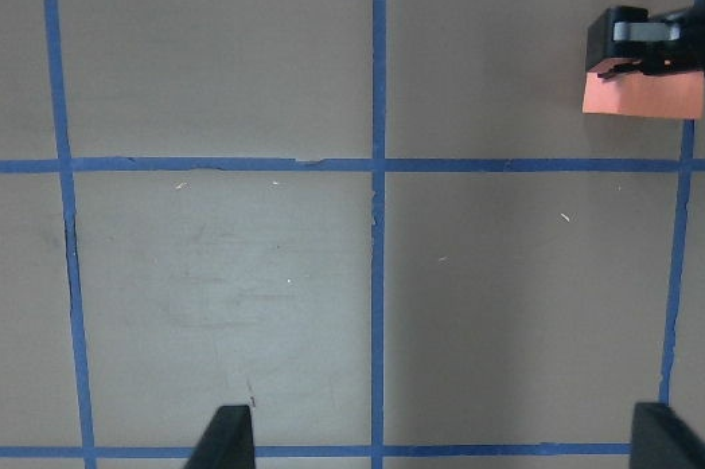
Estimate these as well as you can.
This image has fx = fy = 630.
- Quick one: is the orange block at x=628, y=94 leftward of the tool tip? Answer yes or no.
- No.
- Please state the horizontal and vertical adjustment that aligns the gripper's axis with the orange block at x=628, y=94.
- Right by 14.5 cm; up by 9.7 cm.
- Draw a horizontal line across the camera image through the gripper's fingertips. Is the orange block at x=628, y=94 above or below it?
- Above.
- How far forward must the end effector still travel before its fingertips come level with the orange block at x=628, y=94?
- 31.2 cm.
